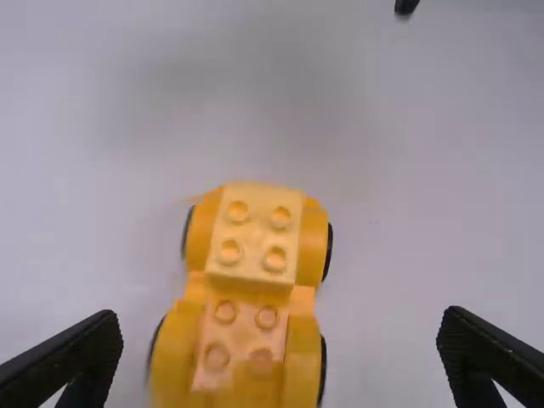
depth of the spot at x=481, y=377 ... 8.1 centimeters
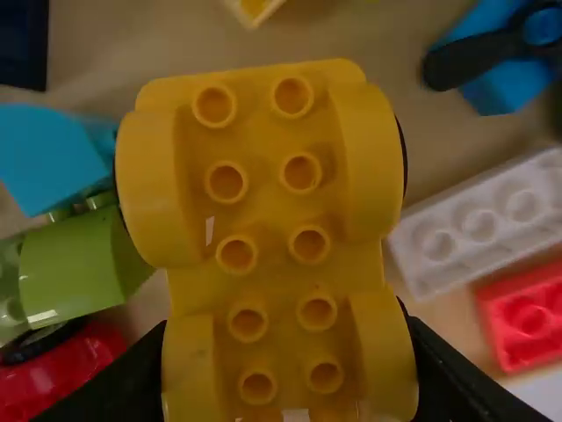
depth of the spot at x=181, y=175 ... 6.6 centimeters
